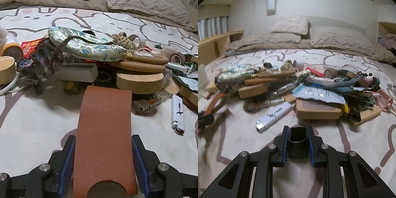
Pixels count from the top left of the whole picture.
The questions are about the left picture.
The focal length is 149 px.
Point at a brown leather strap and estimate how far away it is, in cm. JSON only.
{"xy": [105, 136], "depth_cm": 11.2}
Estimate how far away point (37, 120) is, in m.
0.16
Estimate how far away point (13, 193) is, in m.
0.06
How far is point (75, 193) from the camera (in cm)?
8.7
